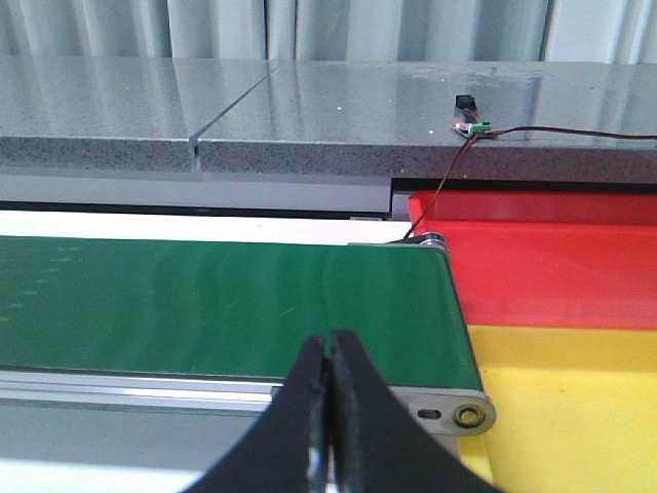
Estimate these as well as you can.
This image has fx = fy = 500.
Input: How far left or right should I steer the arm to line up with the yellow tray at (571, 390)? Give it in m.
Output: 0.164 metres to the right.
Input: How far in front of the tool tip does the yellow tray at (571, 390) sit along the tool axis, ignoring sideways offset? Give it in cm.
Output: About 19.2 centimetres.
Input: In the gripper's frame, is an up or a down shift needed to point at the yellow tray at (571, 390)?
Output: Down.
